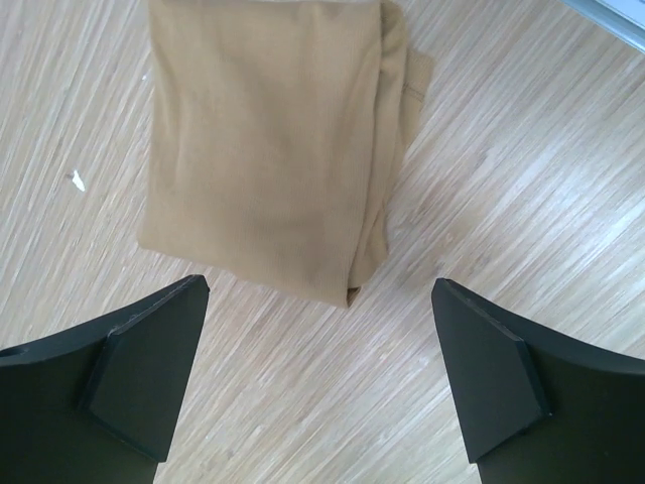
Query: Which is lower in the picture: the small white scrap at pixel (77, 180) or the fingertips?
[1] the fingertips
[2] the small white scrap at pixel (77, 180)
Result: [1]
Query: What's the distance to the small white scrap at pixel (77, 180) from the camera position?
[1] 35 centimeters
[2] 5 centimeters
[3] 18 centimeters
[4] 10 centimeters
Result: [1]
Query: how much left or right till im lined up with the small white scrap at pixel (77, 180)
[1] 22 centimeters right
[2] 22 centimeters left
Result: [2]
